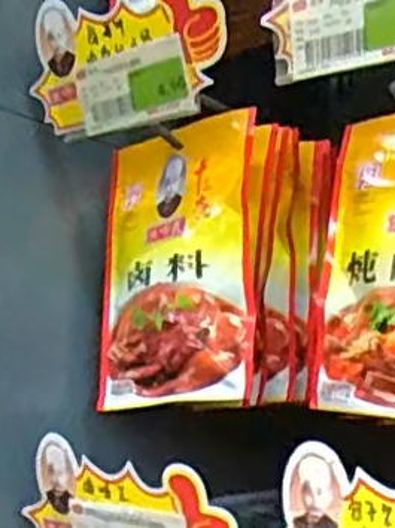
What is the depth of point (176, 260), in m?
0.511
